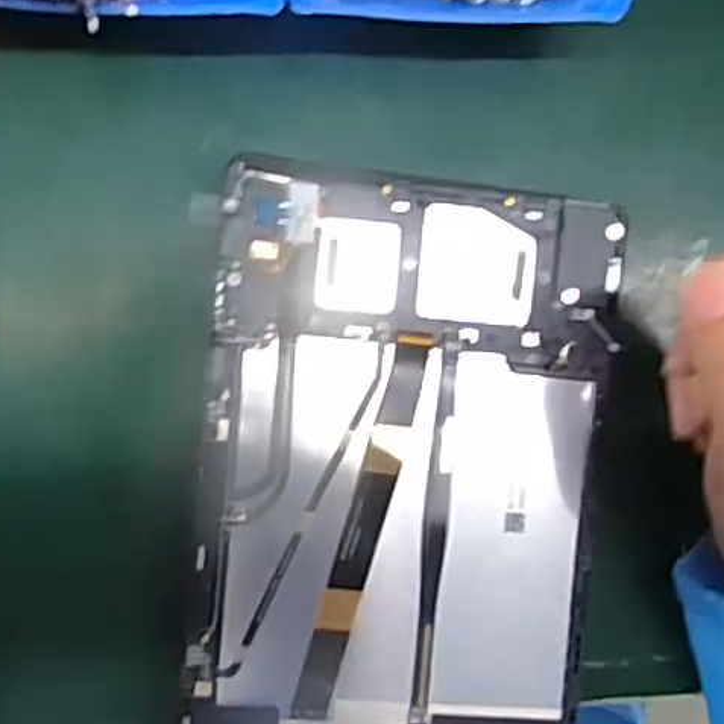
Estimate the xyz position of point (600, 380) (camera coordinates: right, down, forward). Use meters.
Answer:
(0.092, 0.007, 0.345)

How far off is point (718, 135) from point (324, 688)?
0.268 metres

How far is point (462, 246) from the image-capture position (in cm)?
34.1

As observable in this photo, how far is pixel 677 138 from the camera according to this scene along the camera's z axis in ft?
1.196

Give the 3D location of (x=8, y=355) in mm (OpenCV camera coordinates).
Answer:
(-138, -2, 351)

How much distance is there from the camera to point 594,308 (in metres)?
0.344

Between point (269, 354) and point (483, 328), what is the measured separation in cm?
8.1

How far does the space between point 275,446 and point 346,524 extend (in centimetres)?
3.9

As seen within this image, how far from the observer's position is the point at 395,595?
335 millimetres

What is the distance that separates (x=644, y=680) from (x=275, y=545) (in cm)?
16.9

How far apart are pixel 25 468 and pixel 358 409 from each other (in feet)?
0.440

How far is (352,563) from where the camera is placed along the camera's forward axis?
1.095 feet

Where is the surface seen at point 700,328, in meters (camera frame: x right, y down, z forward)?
(0.103, -0.010, 0.272)

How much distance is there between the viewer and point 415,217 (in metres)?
0.339

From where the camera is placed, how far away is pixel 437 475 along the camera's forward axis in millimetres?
335

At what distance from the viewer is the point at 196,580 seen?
1.074 ft

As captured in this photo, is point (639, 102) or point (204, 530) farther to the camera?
point (639, 102)

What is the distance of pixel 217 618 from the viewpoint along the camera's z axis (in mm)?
327

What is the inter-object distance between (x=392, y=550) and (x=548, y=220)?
0.138 metres

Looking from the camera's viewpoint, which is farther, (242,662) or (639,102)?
(639,102)
